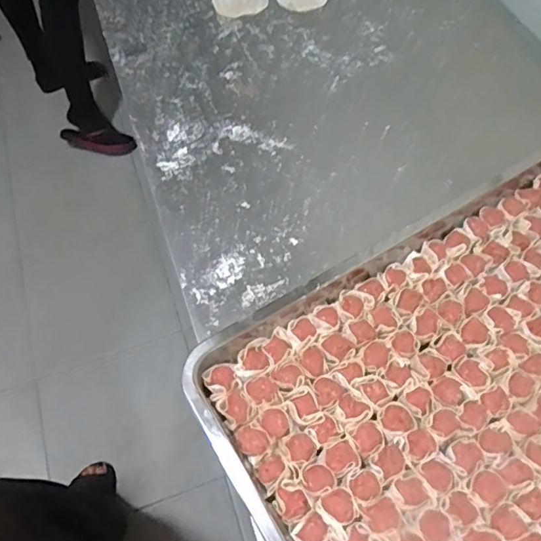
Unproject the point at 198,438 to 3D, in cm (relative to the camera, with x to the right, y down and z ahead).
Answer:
(-17.7, 41.2, 129.2)

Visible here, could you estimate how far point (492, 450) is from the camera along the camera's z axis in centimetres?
46.1

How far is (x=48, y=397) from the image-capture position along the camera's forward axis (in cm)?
136.5

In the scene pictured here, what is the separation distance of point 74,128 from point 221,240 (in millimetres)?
1330

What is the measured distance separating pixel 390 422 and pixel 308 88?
1.562 feet

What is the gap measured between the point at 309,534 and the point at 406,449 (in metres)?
0.111

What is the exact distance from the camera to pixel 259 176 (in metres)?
0.662

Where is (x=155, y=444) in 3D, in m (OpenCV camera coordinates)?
(-0.282, 0.429, 1.296)

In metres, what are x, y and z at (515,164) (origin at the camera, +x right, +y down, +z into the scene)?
(0.288, -0.124, 0.617)

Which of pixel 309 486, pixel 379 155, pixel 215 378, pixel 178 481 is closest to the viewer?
pixel 309 486

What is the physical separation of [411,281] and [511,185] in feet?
0.587

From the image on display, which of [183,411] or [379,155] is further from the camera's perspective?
[183,411]

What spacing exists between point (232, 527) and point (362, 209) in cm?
86.7

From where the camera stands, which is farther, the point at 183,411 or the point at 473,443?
the point at 183,411

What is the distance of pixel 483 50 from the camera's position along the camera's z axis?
0.746 metres

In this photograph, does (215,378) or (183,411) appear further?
(183,411)

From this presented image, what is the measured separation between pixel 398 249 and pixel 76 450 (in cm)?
106.4

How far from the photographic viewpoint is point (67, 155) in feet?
5.645

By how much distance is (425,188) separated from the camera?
0.640m

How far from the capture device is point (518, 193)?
597 millimetres

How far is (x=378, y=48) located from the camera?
30.18 inches

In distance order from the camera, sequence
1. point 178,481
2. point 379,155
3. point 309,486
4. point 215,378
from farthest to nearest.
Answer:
point 178,481 > point 379,155 > point 215,378 > point 309,486

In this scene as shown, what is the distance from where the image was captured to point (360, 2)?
826 millimetres
